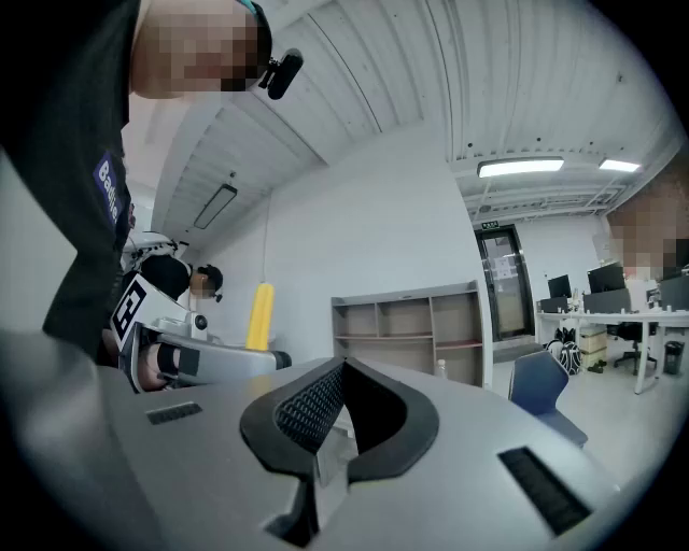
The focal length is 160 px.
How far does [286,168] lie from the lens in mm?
1675

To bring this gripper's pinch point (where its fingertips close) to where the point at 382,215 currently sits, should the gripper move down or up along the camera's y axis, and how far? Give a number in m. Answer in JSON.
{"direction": "up", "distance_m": 0.492}

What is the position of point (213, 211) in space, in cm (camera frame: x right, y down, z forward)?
(-168.5, -82.4, 165.1)

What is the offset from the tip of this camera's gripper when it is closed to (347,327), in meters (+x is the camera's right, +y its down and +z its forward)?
(0.017, 0.316, 1.016)

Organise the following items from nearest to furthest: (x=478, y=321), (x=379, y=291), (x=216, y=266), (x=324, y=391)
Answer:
(x=324, y=391) < (x=478, y=321) < (x=379, y=291) < (x=216, y=266)

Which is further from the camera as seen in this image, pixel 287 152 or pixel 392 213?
pixel 287 152

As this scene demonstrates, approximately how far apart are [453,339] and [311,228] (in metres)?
1.387

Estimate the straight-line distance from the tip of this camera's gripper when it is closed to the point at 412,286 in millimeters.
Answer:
949

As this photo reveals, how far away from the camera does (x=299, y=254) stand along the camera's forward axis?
4.763 feet

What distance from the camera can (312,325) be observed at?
1256mm

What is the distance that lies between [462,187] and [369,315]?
8.086 ft

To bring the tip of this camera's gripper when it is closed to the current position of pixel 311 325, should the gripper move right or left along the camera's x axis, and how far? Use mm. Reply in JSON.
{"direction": "left", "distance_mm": 269}

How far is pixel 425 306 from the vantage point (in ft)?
2.994

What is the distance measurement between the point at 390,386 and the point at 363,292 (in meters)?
1.042

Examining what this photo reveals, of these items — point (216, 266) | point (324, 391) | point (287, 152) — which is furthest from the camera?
point (216, 266)

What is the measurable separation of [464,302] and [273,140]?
84.23 inches

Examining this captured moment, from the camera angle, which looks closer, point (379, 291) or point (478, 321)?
point (478, 321)

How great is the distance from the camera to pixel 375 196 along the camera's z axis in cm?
118.3

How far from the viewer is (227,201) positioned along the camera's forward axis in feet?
5.109

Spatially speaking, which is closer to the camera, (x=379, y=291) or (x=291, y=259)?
(x=379, y=291)

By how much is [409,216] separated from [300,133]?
3.975ft

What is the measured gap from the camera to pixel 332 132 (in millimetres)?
1241

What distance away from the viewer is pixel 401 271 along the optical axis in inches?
39.62

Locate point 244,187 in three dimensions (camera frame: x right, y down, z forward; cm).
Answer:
(-136.4, -119.4, 182.8)

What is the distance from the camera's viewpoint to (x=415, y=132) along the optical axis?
1.110 meters

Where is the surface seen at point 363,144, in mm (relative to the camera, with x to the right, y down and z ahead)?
(174, -1305, 1348)

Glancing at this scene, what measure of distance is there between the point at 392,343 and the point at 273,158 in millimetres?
2144
